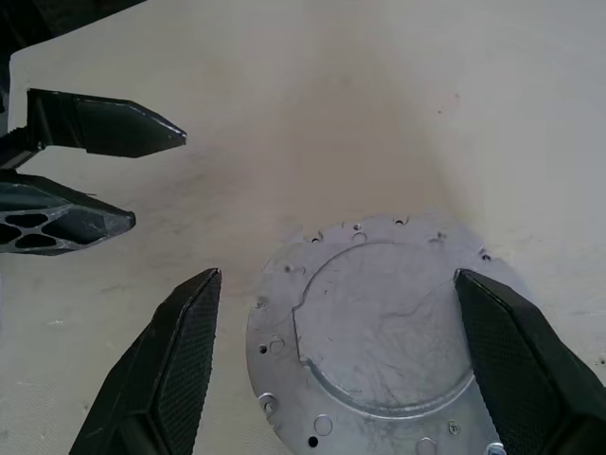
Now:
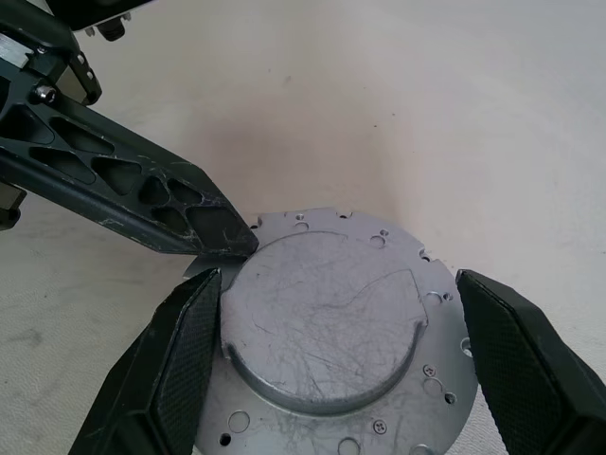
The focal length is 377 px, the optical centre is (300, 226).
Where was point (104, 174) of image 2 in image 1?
moved
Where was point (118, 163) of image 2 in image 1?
moved
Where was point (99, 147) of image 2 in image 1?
moved
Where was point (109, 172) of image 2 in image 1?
moved
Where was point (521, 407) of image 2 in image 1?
on the gripper
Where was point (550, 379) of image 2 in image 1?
on the gripper
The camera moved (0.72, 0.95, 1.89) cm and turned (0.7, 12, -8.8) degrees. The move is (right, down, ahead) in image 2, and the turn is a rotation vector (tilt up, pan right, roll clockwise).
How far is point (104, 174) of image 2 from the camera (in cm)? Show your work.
Match in image 1: it moved, so can't triangulate
Depth by eye ≈ 9.0 cm
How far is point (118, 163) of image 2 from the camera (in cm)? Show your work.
Match in image 1: it moved, so can't triangulate
Depth by eye ≈ 9.1 cm
